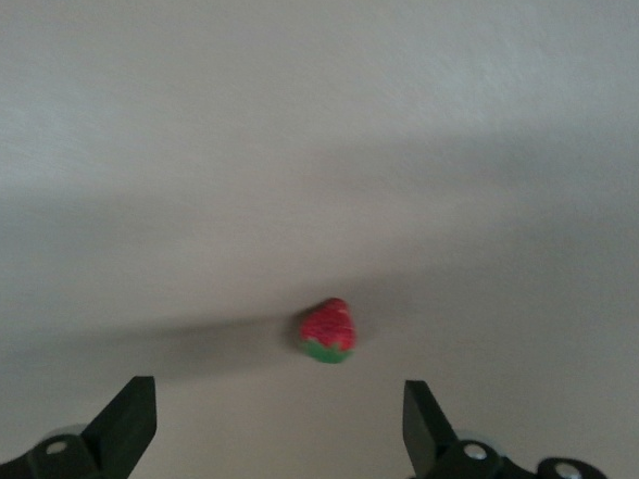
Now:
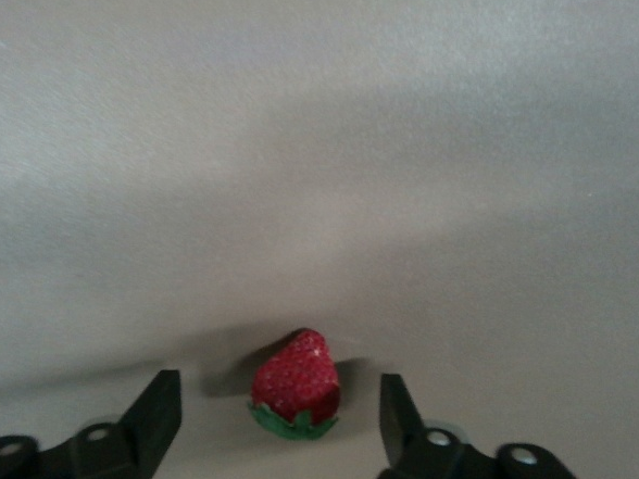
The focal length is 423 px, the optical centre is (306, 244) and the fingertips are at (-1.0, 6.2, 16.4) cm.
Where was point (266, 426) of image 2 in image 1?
[302, 352]
